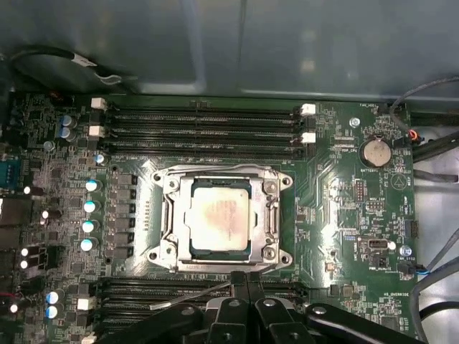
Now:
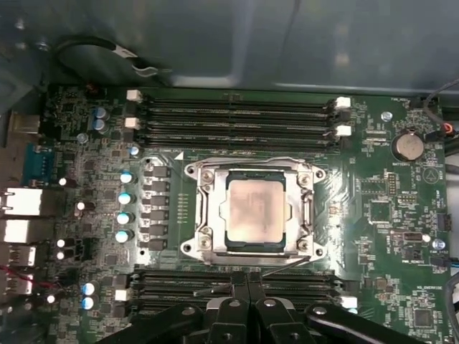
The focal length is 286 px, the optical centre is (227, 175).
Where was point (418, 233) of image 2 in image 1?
[383, 240]
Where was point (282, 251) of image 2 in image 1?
[247, 258]
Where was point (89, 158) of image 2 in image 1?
[56, 166]
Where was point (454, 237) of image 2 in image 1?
[421, 244]
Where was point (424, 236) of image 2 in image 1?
[389, 244]
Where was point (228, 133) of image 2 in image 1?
[194, 140]
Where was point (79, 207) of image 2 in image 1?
[44, 215]
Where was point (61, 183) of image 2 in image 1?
[25, 191]
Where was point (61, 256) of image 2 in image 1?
[24, 265]
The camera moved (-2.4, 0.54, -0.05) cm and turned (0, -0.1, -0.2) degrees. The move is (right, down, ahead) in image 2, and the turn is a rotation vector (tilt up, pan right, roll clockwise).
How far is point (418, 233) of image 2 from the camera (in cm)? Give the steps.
Match in image 1: (383, 240)
Lens distortion: small
Without the rotation = (383, 240) rotated by (0, 0.1, 0.2) degrees = (383, 241)
Shift in x = 383 - 418 = -35 px
Pixels from centre = 383 - 227 = 156 px
Depth = (focal length · move right - pixels from centre · move ahead) / shift = (286 · (-2.4) - 156 · (-0.05)) / (-35) = (-686.4 - (-7.8)) / (-35) = -678.6 / (-35) = 19.4 cm
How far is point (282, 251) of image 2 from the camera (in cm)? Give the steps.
Match in image 1: (247, 258)
Lens distortion: small
Without the rotation = (247, 258) rotated by (0, 0.1, 0.2) degrees = (247, 258)
Shift in x = 247 - 282 = -35 px
Pixels from centre = 247 - 227 = 20 px
Depth = (focal length · move right - pixels from centre · move ahead) / shift = (286 · (-2.4) - 20 · (-0.05)) / (-35) = (-686.4 - (-1)) / (-35) = -685.4 / (-35) = 19.6 cm
